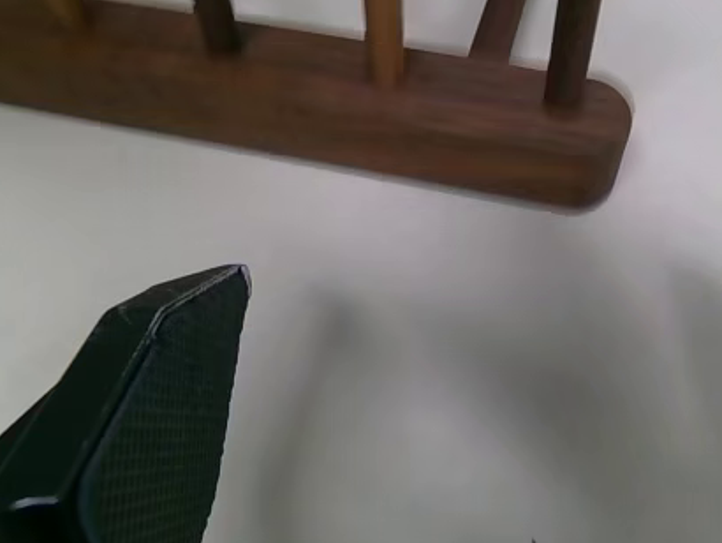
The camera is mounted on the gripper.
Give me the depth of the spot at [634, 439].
0.117 meters
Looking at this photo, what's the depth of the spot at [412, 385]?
0.128 meters
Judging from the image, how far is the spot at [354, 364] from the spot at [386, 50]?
0.064 meters
